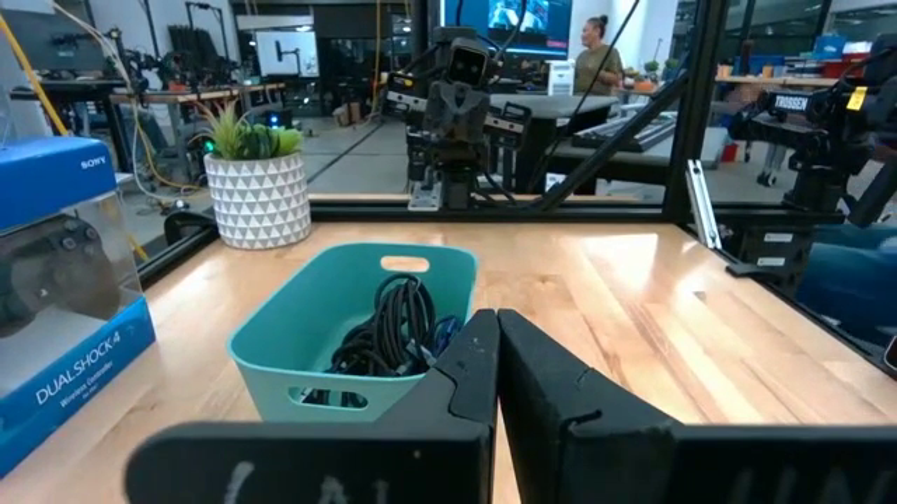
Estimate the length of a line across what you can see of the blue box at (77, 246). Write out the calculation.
True span ≈ 20.5 cm
Edges: (77, 139), (77, 410)
Span in pixels = 410 - 139 = 271 px
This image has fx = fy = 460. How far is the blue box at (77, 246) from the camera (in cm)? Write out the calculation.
Distance from the camera = focal length * true span / span in pixels = 460 * 20.5 / 271 = 34.8 cm
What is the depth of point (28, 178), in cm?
29.6
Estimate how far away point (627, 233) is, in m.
0.726
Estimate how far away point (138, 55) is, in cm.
431.1
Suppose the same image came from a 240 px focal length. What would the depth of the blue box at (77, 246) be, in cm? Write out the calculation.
Distance from the camera = focal length * true span / span in pixels = 240 * 20.5 / 271 = 18.2 cm
